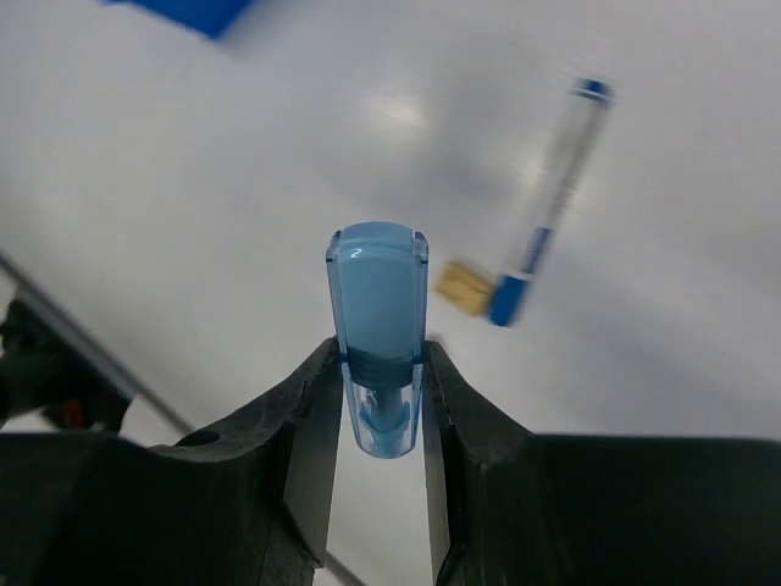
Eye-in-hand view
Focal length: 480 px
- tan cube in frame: yes
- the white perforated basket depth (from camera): not in frame
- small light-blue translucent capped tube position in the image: (x=381, y=305)
